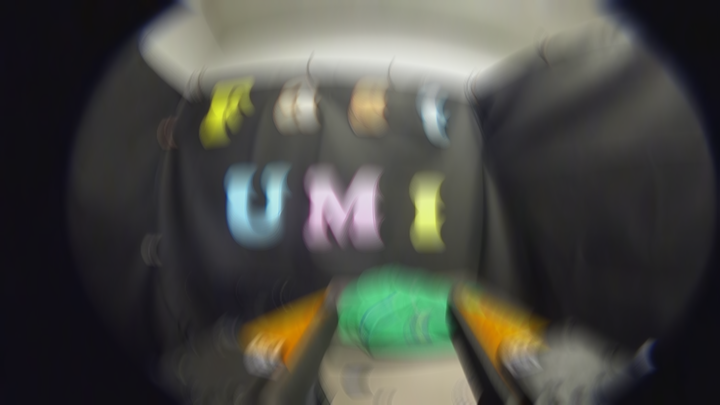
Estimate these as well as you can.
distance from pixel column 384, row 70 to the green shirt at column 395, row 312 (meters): 1.428
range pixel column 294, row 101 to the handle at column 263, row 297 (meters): 1.069
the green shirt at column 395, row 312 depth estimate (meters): 0.384
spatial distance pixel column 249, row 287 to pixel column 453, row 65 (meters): 1.772
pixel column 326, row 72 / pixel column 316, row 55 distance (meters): 0.264
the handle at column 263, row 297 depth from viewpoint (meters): 0.554
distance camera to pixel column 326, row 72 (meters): 1.115
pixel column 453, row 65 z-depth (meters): 1.171
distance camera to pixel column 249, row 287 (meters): 0.564
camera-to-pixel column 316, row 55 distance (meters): 1.161
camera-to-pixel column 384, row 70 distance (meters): 1.167
